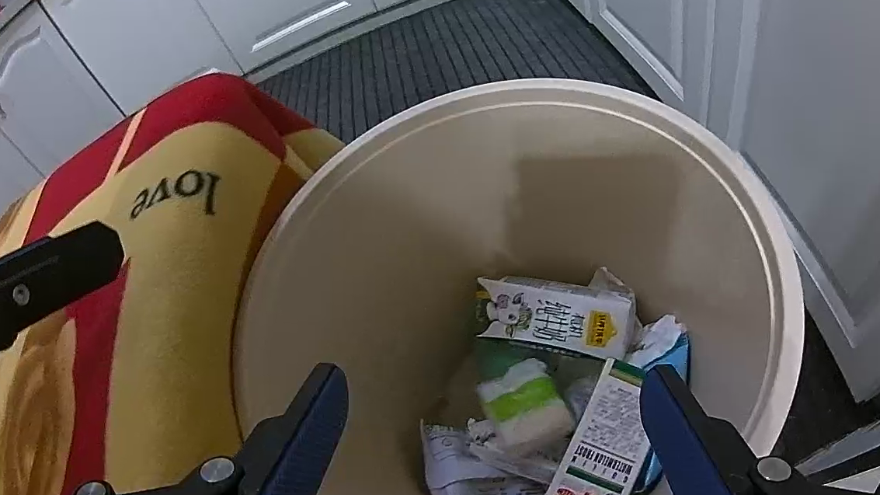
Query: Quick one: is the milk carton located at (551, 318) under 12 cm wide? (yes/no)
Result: yes
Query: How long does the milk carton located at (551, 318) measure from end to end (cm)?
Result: close to 11.8 cm
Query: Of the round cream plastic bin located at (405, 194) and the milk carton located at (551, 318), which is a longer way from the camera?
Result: Farther: the milk carton
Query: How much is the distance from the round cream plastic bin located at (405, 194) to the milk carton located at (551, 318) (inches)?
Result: The distance is about 5.5 in.
